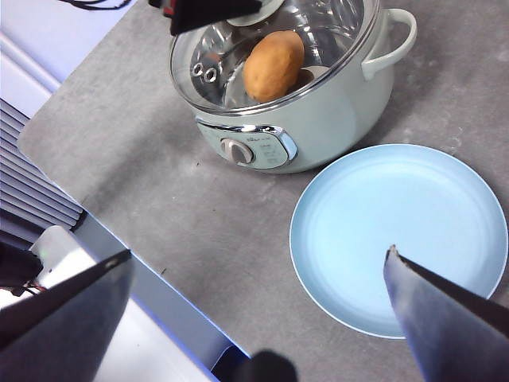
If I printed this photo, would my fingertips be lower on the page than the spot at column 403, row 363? No.
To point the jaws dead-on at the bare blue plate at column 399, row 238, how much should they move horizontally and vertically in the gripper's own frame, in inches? Move the gripper 5.6 inches to the right and 4.2 inches down.
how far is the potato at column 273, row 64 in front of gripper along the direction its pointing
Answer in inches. That'd be 12.8 inches.
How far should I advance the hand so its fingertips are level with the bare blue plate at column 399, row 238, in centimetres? 20.8 centimetres more.
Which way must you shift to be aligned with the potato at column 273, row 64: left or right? Right!
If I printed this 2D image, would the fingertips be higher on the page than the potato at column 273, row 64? No.
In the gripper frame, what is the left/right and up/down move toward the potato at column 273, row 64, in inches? In the gripper frame, pointing the fingers straight at the potato at column 273, row 64 calls for a shift of 0.6 inches to the right and 2.2 inches up.
